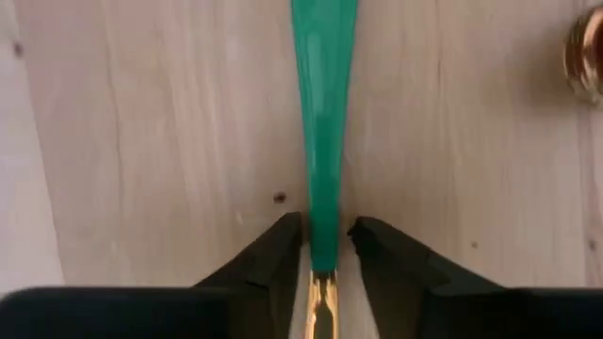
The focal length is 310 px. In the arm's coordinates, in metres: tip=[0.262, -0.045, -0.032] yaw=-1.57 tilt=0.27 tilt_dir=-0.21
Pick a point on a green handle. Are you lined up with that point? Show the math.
Green handle: pixel (321, 112)
Going straight down, the gripper lands at: (332, 225)
Error right in the picture ≈ -0.006 m
Error up in the picture ≈ 0.038 m
Picture right, in the arm's axes = (cos(yaw), sin(yaw)) = (cos(-1.57), sin(-1.57)) = (0.001, -1.000)
Picture up, in the arm's axes = (-sin(yaw), cos(yaw)) = (1.000, 0.001)
Move = error right · picture right + error up · picture up = -0.006 · (0.001, -1.000) + 0.038 · (1.000, 0.001) = (0.038, 0.006) m
Target = tip + move = (0.262, -0.045) + (0.038, 0.006) = (0.300, -0.039) m
Length of the move = √(0.038² + 0.006²) = 0.038 m
Lined up (within 0.02 m)? 0.038 ≥ 0.02, so no
